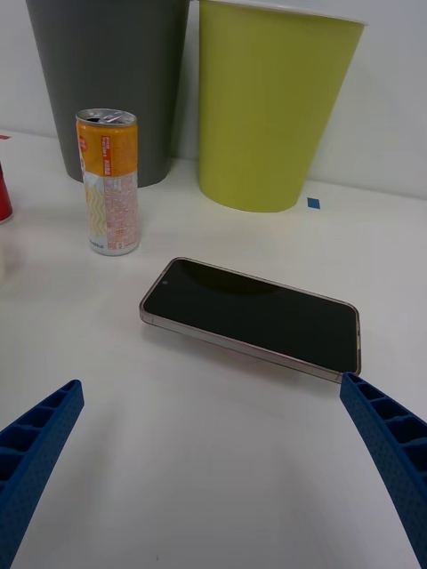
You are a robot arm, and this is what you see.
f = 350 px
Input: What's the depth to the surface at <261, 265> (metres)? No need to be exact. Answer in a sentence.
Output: In camera coordinates, the surface at <261, 265> has a depth of 0.39 m.
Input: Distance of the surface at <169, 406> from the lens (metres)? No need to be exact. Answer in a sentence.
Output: From the viewpoint of this photo, the surface at <169, 406> is 0.24 m away.
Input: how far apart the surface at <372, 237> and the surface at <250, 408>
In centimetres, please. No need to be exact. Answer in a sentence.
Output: Going straight from the surface at <372, 237> to the surface at <250, 408> covers 34 cm.
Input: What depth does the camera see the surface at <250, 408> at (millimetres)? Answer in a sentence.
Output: From where the picture was taken, the surface at <250, 408> is about 245 mm away.
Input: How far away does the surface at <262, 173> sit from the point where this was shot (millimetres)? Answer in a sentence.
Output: From the viewpoint of this photo, the surface at <262, 173> is 457 mm away.
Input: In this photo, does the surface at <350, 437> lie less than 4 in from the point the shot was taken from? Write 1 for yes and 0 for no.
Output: 0
